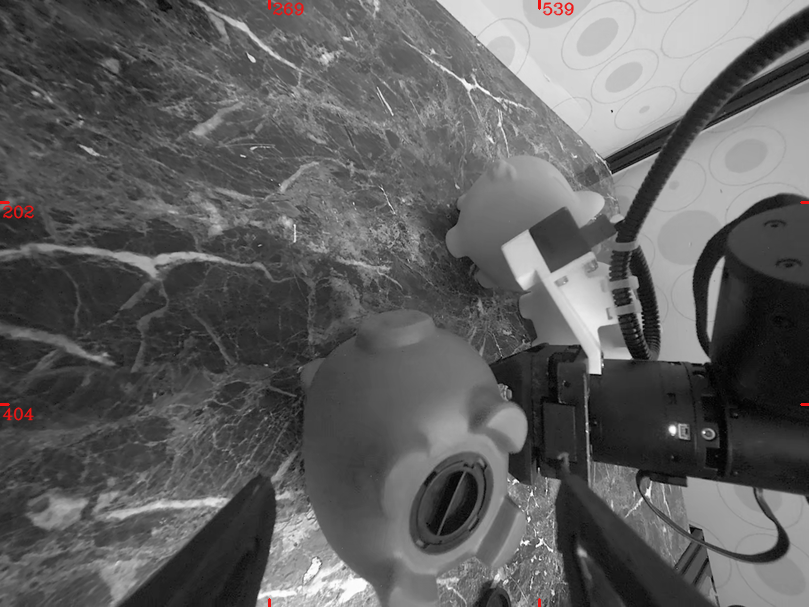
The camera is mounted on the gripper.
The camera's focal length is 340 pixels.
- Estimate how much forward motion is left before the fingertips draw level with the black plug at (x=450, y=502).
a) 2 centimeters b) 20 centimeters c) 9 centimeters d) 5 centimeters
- a)
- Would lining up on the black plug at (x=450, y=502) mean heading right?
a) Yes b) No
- a)
